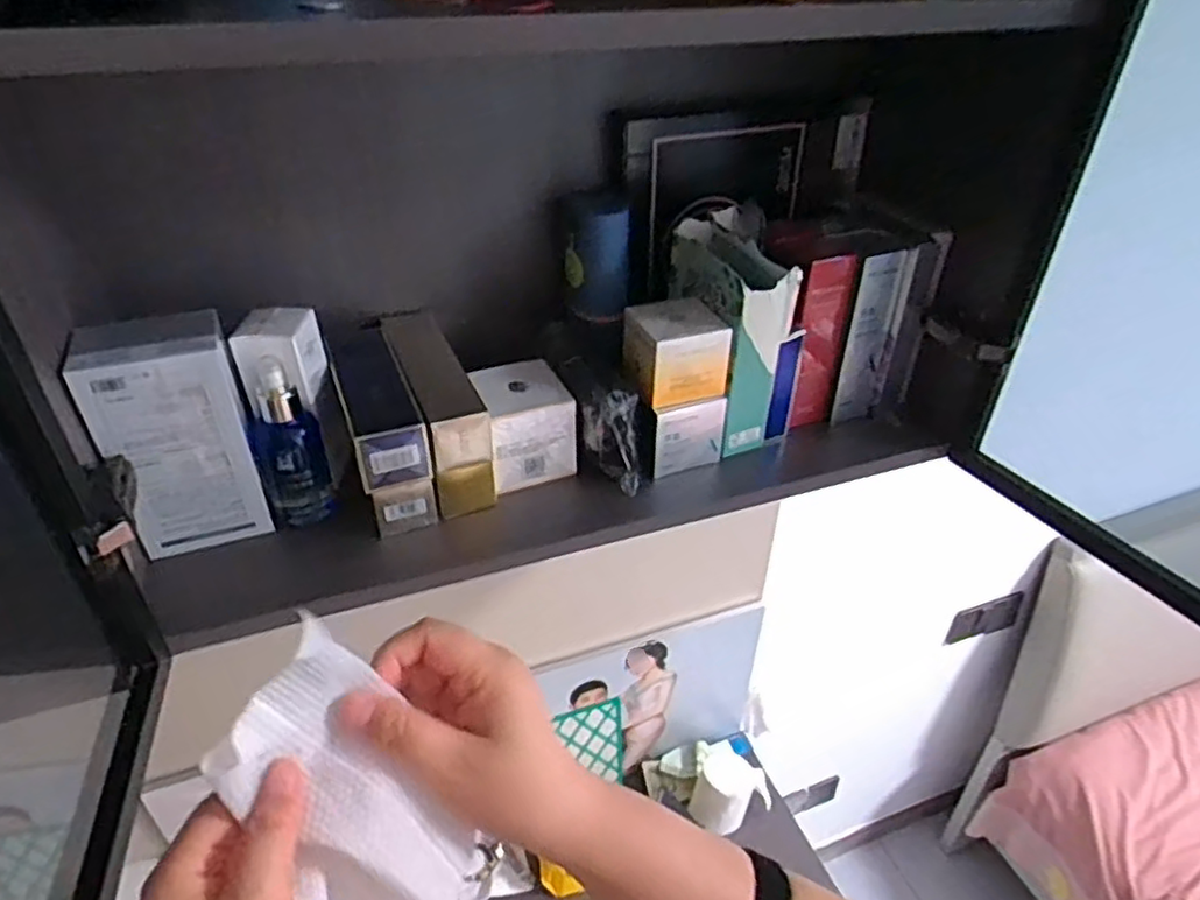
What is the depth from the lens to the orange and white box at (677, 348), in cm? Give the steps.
Opposite edges: (679, 299), (678, 407)
Real span across the view ≈ 9.2 cm
Span in the image = √((679 - 678)² + (407 - 299)²) = 108 px
Focal length ≈ 760 px
Distance = focal length × real span / span in the image = 760 × 9.2 / 108 = 64.7 cm
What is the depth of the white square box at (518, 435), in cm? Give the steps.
Opposite edges: (514, 363), (544, 484)
Real span across the view ≈ 10.8 cm
Span in the image = √((544 - 514)² + (484 - 363)²) = 125 px
Distance = focal length × real span / span in the image = 760 × 10.8 / 125 = 65.7 cm
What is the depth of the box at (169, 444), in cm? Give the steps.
Opposite edges: (133, 320), (194, 551)
Real span across the view ≈ 17.5 cm
Span in the image = √((194 - 133)² + (551 - 320)²) = 239 px
Distance = focal length × real span / span in the image = 760 × 17.5 / 239 = 55.6 cm
